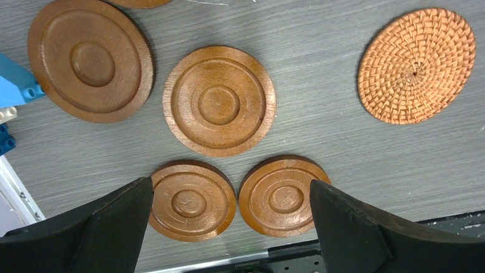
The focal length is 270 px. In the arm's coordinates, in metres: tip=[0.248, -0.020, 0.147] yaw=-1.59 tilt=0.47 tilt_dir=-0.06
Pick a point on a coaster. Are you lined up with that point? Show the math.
Coaster: at (419, 56)
Going straight down, the gripper lands at: (229, 117)
Error right in the picture ≈ 0.178 m
Error up in the picture ≈ 0.059 m
Picture right, in the arm's axes = (cos(yaw), sin(yaw)) = (cos(-1.59), sin(-1.59)) = (-0.019, -1.000)
Picture up, in the arm's axes = (-sin(yaw), cos(yaw)) = (1.000, -0.019)
Move = error right × picture right + error up × picture up = 0.178 × (-0.019, -1.000) + 0.059 × (1.000, -0.019) = (0.056, -0.179) m
Goal = tip + move = (0.248, -0.020) + (0.056, -0.179) = (0.304, -0.199) m
Distance to move = √(0.056² + (-0.179)²) = 0.188 m
Lined up (within 0.02 m)? 0.188 ≥ 0.02, so no
